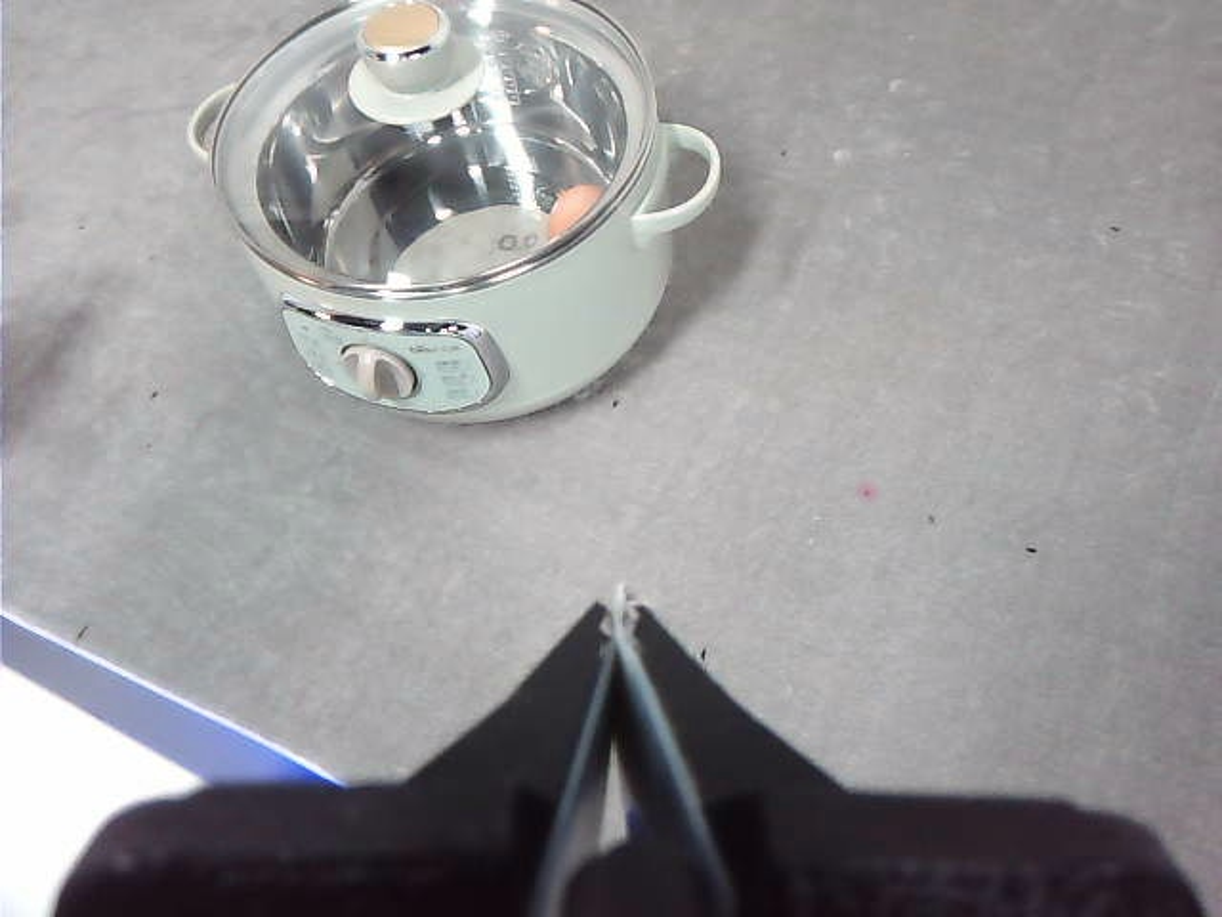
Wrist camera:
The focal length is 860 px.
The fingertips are 315 mm off the floor.
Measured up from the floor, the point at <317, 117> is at 110 mm.
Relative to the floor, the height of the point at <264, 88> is 132 mm.
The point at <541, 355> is 71 mm above the floor.
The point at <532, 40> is 127 mm above the floor.
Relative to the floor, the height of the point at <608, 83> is 120 mm.
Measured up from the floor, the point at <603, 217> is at 126 mm.
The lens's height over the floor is 444 mm.
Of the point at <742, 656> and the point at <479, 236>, the point at <479, 236> is higher.
